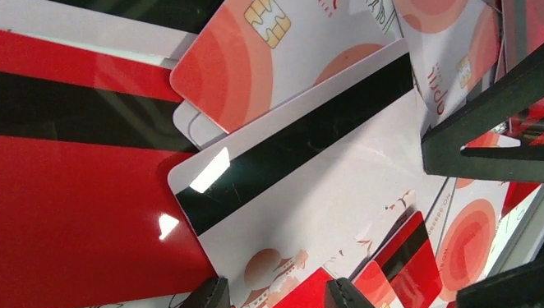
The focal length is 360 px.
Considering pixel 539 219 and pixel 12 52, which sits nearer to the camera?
pixel 12 52

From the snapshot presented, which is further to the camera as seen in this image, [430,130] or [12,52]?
[430,130]

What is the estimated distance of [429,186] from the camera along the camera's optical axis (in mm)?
143

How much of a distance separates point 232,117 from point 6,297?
0.194ft

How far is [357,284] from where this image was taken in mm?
127

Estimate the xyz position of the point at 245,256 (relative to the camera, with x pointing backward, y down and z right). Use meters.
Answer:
(-0.097, 0.028, -0.007)

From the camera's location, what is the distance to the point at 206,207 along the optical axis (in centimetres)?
8.7

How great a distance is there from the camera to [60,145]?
0.222ft

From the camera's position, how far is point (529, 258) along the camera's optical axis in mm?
230

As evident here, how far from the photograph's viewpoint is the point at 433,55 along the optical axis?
0.420 ft

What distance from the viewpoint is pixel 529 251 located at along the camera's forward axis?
0.755ft

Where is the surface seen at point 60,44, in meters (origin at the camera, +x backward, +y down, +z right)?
(-0.065, -0.020, -0.038)

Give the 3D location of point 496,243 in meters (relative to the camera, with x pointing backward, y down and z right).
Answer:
(-0.202, 0.052, 0.130)

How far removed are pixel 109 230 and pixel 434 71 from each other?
11.8 cm

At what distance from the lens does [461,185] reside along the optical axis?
0.158 m

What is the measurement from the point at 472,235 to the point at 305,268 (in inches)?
4.26

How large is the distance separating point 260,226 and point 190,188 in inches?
0.95

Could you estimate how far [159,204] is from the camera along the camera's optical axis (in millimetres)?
81

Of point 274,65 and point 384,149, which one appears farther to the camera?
point 384,149

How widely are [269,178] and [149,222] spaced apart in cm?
3.2

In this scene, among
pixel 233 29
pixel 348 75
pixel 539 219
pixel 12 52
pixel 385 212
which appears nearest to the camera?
pixel 12 52

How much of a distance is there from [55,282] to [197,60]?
0.182ft

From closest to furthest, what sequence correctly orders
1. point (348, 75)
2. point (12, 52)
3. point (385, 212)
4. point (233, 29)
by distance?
point (12, 52) → point (233, 29) → point (348, 75) → point (385, 212)
